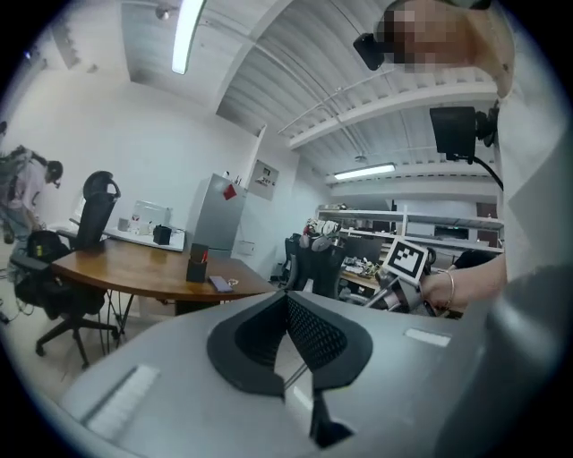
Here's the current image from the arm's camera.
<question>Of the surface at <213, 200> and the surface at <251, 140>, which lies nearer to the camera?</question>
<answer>the surface at <213, 200></answer>
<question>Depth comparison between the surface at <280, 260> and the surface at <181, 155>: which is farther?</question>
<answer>the surface at <280, 260></answer>
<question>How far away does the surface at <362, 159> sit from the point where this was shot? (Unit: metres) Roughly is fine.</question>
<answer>2.0 m</answer>
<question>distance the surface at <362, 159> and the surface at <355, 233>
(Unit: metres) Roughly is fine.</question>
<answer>1.4 m</answer>
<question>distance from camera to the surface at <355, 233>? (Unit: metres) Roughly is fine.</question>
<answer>2.6 m</answer>
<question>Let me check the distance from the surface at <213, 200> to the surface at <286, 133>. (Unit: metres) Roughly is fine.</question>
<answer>2.0 m</answer>
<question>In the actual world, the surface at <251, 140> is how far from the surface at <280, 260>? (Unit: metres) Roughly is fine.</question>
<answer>2.4 m</answer>
